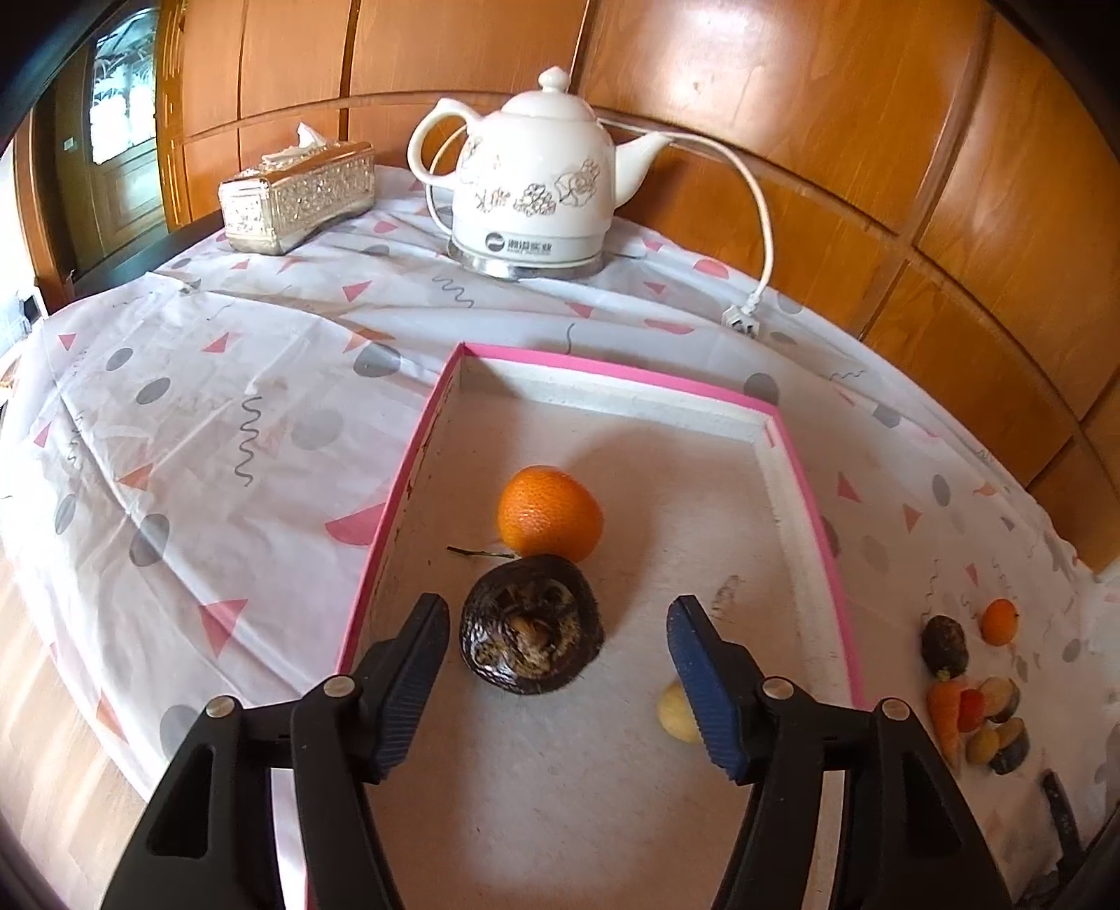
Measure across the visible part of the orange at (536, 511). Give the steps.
True size ≈ 3.8 cm
Endpoints: (497, 506), (603, 520)
Apparent size = √((603 − 497)² + (520 − 506)²) = 107 px
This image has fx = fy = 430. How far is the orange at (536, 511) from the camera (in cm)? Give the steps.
Distance from the camera = focal length × true size / apparent size = 430 × 3.8 / 107 = 15.3 cm
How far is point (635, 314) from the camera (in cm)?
28.7
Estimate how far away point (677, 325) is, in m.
0.275
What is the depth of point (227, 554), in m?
0.145
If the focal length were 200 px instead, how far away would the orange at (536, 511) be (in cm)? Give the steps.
Distance from the camera = focal length × true size / apparent size = 200 × 3.8 / 107 = 7.1 cm
